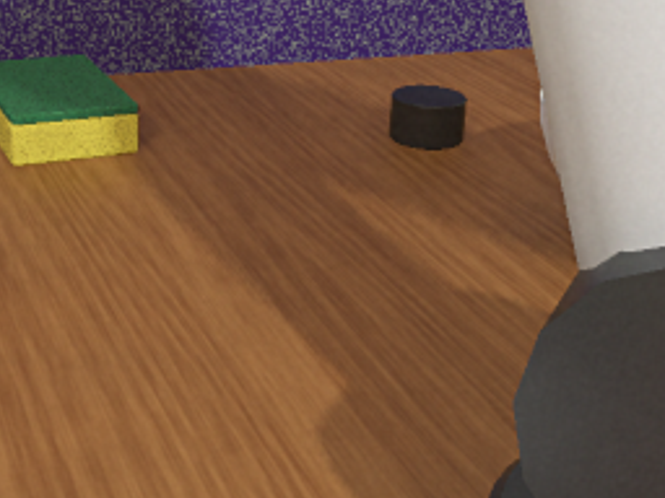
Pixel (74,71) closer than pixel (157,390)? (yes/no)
no
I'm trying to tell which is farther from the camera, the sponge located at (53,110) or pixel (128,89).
Pixel (128,89).
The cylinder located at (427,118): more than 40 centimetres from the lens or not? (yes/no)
yes
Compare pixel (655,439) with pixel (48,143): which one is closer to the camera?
The closer one is pixel (655,439).
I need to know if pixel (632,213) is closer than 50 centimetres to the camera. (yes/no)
yes
